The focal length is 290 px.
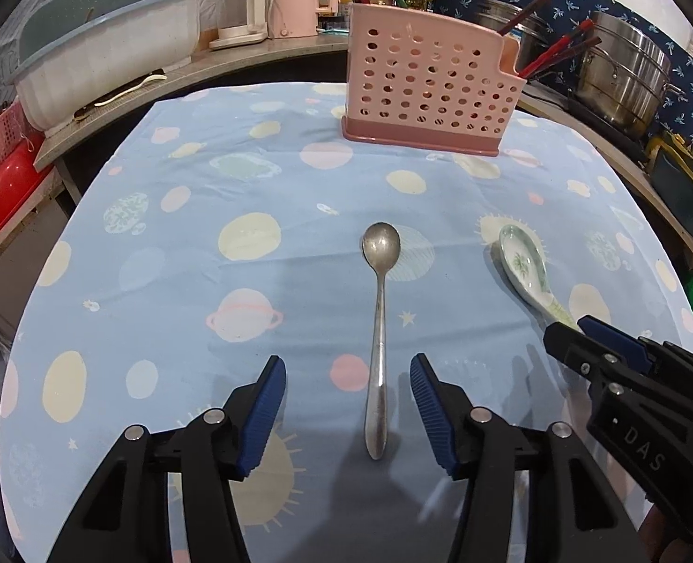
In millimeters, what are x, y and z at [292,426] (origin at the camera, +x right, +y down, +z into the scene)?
(-26, 68, 122)

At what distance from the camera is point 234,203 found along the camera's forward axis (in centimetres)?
20.9

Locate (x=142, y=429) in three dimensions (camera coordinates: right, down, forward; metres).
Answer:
(-0.063, 0.045, 0.064)

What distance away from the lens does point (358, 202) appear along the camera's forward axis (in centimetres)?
21.5

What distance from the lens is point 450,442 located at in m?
0.070

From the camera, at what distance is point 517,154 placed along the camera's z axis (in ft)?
0.949

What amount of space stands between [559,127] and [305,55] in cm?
51.8

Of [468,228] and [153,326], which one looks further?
[468,228]

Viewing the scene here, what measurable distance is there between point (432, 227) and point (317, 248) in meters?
0.085

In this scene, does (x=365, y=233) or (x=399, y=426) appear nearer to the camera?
(x=399, y=426)

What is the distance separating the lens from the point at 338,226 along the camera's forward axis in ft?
0.651

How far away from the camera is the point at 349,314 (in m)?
0.160

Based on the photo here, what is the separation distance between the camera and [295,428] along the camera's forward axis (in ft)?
0.399

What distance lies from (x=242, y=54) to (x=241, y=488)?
63.7 centimetres

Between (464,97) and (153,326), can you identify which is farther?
(464,97)

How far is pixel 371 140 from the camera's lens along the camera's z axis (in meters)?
0.269

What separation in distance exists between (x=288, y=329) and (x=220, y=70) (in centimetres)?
47.1

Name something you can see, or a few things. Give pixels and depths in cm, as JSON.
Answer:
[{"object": "pink holder", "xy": [428, 88], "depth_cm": 22.0}, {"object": "metal spoon", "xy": [380, 327], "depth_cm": 15.5}, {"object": "ceramic spoon", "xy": [525, 261], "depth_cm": 18.0}, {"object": "desk", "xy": [167, 261], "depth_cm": 17.5}]
